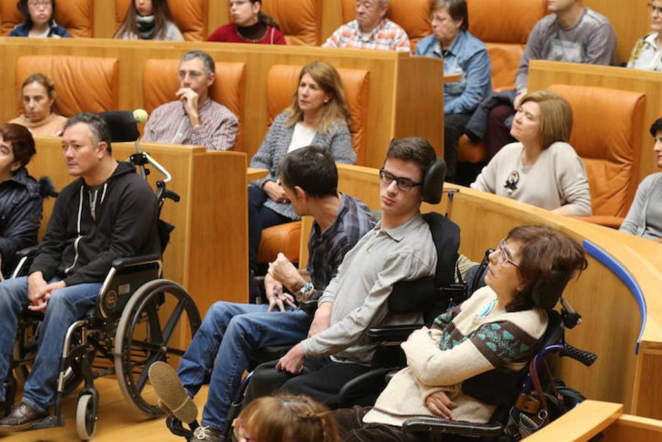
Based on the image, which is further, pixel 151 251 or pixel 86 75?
pixel 86 75

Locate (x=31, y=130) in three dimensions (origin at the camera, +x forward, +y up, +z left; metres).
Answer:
(9.52, 0.39, 1.29)

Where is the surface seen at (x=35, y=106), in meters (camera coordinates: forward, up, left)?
(9.44, 0.49, 1.26)

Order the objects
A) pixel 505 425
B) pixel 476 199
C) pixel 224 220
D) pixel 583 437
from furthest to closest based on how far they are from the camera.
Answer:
1. pixel 224 220
2. pixel 476 199
3. pixel 505 425
4. pixel 583 437

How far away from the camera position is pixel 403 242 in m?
5.67

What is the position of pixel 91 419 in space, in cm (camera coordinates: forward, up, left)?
(711, -64, 77)

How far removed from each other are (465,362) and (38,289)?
104 inches

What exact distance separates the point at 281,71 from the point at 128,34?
2348 millimetres

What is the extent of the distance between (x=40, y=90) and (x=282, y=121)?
3.57 feet

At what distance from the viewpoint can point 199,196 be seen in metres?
7.96

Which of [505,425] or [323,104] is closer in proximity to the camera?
[505,425]

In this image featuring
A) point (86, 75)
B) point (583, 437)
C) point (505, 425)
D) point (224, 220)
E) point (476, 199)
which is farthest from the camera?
point (86, 75)

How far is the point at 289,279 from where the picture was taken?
6439 mm

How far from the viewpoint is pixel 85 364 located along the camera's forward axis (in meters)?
7.09

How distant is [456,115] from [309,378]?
16.1 feet

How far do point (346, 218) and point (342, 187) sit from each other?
1685 mm

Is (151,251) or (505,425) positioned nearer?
(505,425)

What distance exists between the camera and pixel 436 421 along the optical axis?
15.8ft

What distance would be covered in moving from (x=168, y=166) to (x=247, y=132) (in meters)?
1.87

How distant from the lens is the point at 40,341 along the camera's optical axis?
7.12 meters

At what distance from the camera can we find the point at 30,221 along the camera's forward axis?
7.71 metres

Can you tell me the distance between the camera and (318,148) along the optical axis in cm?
632

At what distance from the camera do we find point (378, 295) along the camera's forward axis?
18.4 feet
